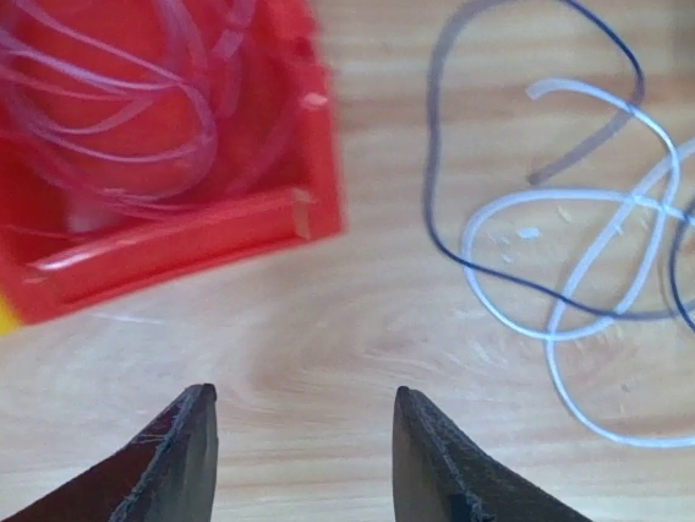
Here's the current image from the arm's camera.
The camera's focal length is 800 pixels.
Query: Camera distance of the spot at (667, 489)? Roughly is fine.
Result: around 34 centimeters
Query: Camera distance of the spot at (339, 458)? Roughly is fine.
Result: around 32 centimeters
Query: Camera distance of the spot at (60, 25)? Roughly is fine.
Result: around 31 centimeters
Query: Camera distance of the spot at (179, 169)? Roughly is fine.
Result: around 31 centimeters
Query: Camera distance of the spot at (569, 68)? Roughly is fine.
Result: around 33 centimeters
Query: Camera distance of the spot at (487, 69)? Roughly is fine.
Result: around 33 centimeters
